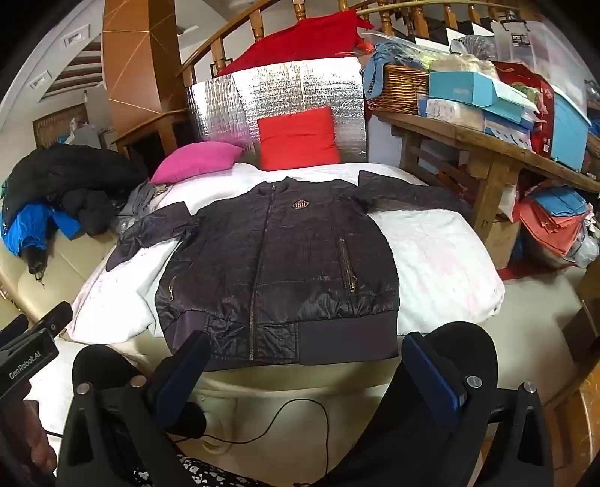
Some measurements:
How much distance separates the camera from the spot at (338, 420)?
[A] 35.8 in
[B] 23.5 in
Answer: [B] 23.5 in
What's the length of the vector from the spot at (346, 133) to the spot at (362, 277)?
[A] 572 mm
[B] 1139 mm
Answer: [B] 1139 mm
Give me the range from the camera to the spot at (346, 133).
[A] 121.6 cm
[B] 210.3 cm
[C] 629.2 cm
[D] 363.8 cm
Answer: [A] 121.6 cm
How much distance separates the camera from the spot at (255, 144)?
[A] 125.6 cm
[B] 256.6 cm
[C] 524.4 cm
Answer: [A] 125.6 cm
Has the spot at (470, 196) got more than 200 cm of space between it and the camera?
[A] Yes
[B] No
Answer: [B] No
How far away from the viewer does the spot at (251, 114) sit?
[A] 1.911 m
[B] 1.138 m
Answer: [B] 1.138 m
